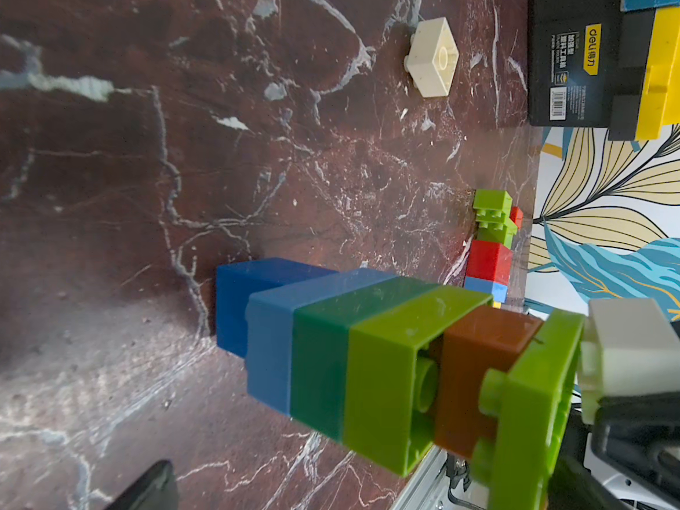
[INFO] up-down alignment to the cream brick located at (631, 355), tool frame (cm): up 1.8
[INFO] the cream brick located at (631, 355) left-right offset from the jaws (cm): right 7.2
[INFO] the cream brick located at (631, 355) forward offset from the jaw tips along the gripper's axis (cm): 1.9
